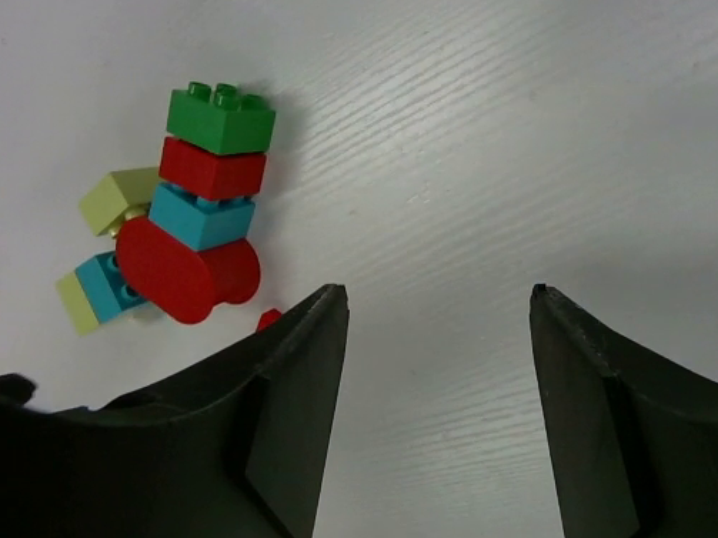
* **the yellow-green brick @ (84, 320) lateral side:** Left
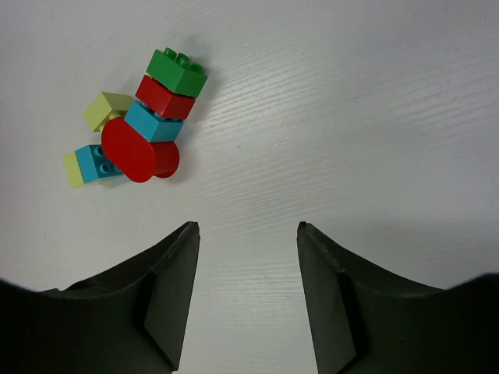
* **the red half-round @ (141, 159) lateral side:** Left
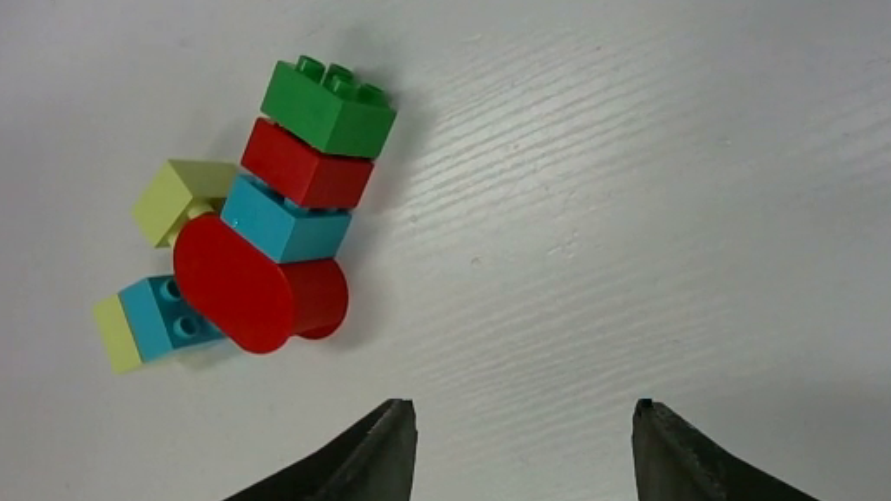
* **the red half-round @ (259, 300) lateral side:** Left
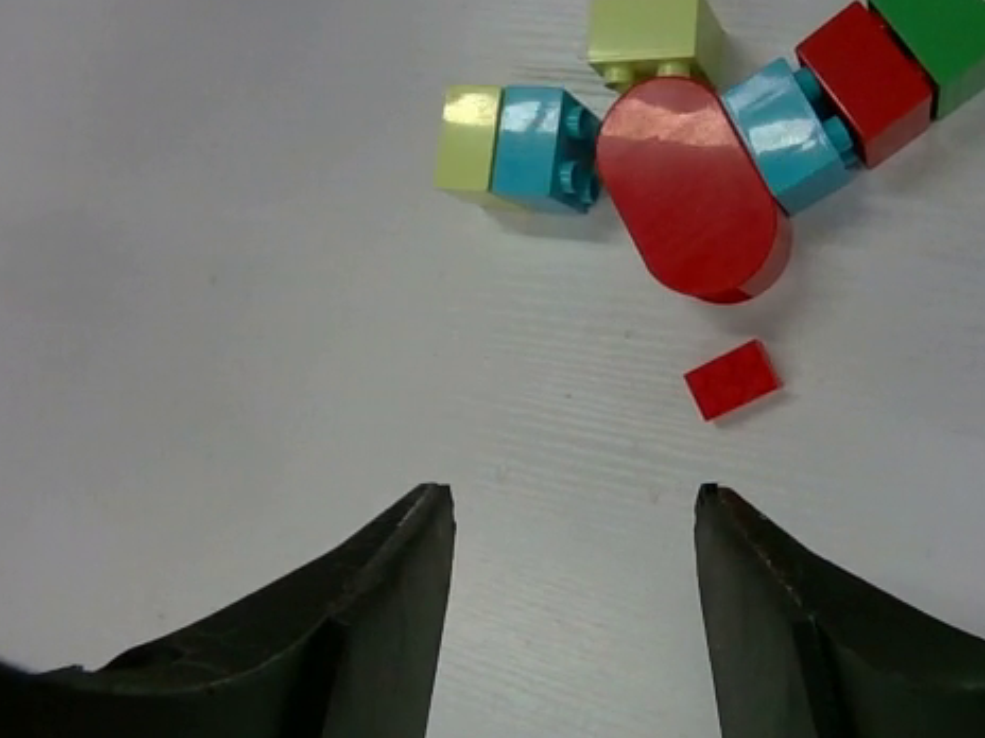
* **the red half-round @ (684, 183) lateral side:** Right
